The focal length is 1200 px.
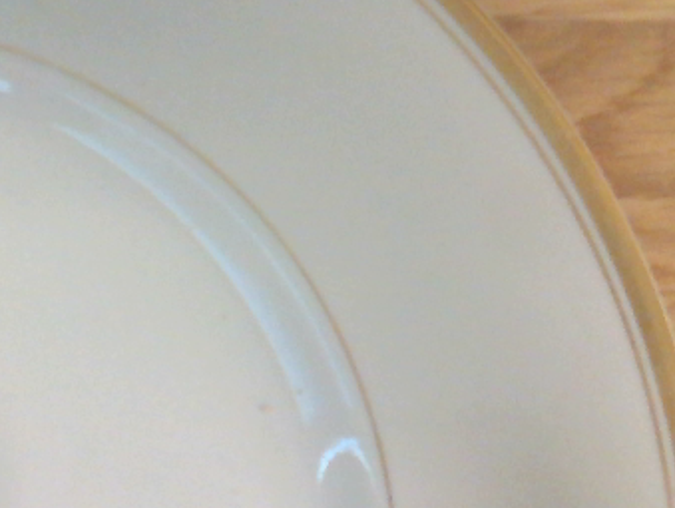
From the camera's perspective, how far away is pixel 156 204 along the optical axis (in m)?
0.188

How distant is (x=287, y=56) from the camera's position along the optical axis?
17.7 cm

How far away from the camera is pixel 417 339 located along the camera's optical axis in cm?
17.9

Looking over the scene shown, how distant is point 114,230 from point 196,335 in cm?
2.1

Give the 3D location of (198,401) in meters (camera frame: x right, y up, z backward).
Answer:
(-0.022, -0.023, -0.188)

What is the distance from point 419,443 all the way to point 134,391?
0.045 m

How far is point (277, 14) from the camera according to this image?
0.176m

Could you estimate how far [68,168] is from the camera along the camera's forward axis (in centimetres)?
18.8

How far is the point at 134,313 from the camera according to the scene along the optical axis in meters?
0.189

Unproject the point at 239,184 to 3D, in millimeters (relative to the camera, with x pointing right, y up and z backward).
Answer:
(-15, 10, -180)

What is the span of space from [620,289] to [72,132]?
86 mm

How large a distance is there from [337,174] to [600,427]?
0.052 meters

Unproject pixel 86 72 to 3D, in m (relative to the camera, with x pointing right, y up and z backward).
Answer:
(-0.038, 0.028, -0.181)

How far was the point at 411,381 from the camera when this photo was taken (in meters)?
0.180

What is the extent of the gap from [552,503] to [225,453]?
50 mm

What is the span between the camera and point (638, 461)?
0.177 metres

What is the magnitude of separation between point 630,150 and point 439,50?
0.140 feet

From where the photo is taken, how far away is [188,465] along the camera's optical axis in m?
0.188
